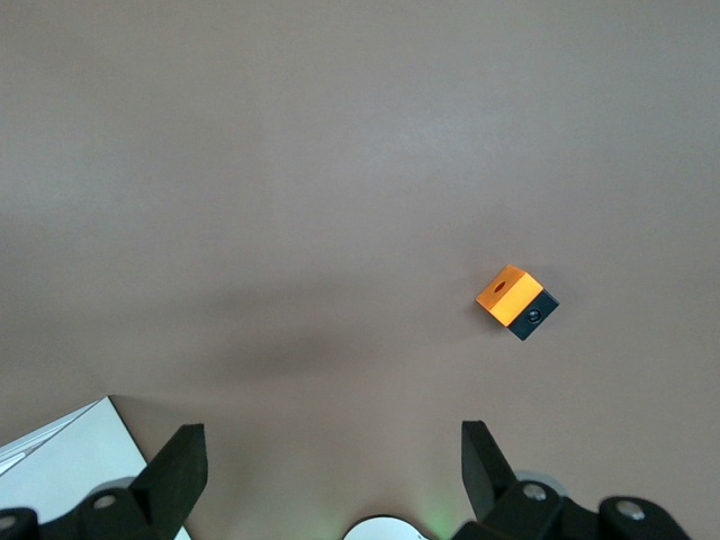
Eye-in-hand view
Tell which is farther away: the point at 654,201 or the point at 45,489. point at 654,201
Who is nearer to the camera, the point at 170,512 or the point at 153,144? point at 170,512
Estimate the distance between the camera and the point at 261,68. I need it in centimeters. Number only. 59.6
